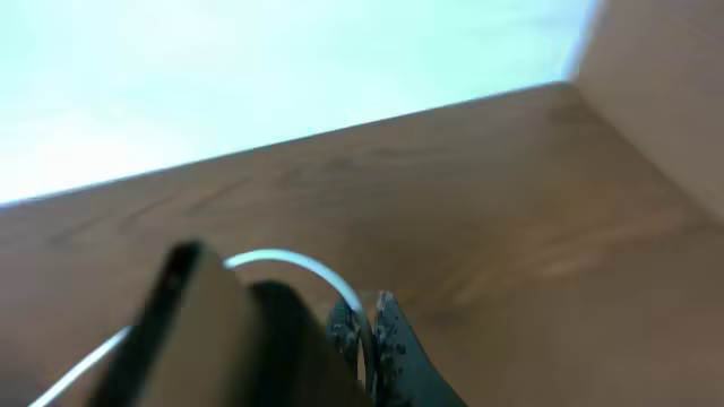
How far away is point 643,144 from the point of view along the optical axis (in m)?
0.567

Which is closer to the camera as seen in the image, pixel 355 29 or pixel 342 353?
pixel 342 353

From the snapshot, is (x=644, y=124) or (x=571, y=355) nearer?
(x=571, y=355)

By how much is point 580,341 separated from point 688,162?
31.2 cm

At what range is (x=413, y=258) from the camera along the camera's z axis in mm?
490

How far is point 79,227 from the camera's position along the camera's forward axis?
0.557 metres

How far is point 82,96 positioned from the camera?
48.2 cm

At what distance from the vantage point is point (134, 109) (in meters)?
0.511

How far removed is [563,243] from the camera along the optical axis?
0.488 m

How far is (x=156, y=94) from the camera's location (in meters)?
0.505

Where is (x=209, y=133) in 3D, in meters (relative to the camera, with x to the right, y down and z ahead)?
(-0.232, -0.106, 0.570)

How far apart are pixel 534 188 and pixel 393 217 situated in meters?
0.219

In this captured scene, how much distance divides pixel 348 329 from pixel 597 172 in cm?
60.9

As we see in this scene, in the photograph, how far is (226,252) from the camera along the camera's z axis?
0.514m

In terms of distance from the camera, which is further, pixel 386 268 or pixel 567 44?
pixel 567 44

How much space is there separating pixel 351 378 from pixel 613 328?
47.1 cm

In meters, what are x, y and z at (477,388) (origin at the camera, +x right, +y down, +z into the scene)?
(0.127, 0.198, 0.387)
